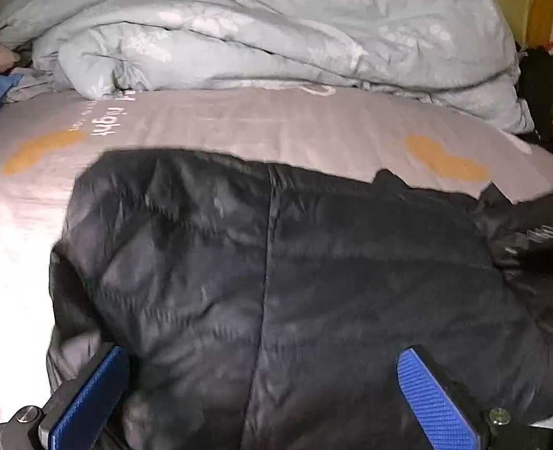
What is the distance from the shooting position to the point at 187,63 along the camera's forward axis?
19.14 inches

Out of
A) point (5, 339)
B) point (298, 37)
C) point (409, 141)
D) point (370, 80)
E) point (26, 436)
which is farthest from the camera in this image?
point (370, 80)

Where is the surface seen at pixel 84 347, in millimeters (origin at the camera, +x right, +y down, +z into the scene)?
(-70, 43, 95)

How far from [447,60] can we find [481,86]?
0.120 metres

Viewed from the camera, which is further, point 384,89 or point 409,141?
point 384,89

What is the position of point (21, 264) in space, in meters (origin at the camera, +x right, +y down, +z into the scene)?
(-0.219, 0.029, 0.210)

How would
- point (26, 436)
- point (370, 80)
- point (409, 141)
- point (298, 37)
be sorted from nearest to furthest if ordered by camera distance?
point (26, 436), point (409, 141), point (298, 37), point (370, 80)

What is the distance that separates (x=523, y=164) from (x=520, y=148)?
0.095m

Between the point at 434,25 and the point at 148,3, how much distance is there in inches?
21.54

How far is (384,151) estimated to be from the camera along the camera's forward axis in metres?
0.407

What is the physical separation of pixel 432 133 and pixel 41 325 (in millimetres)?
575

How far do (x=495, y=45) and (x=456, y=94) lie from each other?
16.6 centimetres

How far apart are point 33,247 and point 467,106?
2.555ft

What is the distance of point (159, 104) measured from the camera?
0.474 metres

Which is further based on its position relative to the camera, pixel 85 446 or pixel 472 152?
pixel 472 152

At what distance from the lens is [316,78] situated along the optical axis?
1.814ft

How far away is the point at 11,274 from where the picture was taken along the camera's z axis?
0.660 feet

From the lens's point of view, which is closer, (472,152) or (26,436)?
(26,436)

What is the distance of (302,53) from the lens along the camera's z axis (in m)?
0.507

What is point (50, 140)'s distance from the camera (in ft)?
1.247

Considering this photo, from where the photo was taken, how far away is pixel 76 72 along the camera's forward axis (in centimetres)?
45.2

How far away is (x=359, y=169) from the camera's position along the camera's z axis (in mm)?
368

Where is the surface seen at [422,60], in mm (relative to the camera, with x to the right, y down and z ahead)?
(281, -321, 514)
